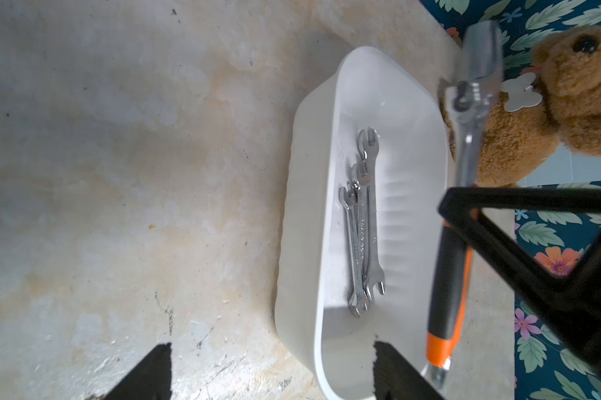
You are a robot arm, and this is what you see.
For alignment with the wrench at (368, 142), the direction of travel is right.
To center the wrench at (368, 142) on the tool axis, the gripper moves 9 cm right and 2 cm up.
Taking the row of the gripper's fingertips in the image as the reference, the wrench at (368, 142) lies above it.
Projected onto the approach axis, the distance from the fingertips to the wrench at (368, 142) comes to 22 cm.
